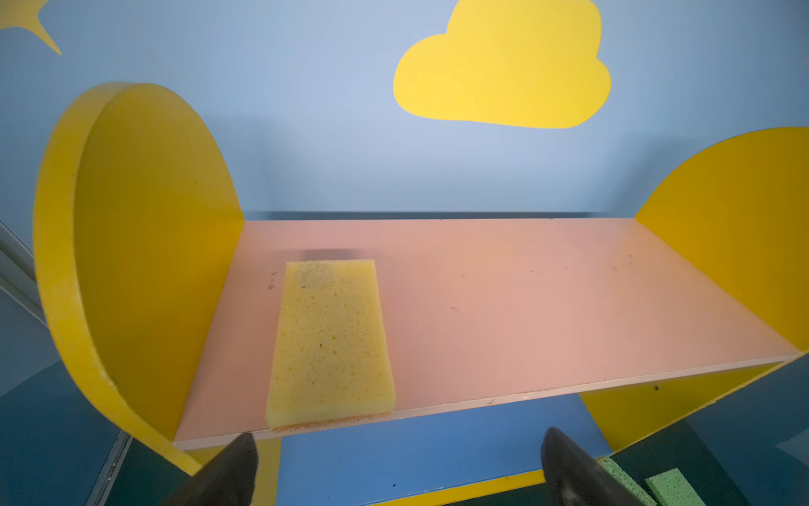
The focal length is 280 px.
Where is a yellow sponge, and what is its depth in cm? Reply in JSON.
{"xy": [333, 376], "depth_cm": 17.7}
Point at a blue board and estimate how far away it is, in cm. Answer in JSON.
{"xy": [366, 464], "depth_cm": 38.4}
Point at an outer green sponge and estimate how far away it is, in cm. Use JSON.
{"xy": [670, 485], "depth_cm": 51.9}
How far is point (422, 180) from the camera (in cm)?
38.5
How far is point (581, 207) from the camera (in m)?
0.453
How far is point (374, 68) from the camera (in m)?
0.291
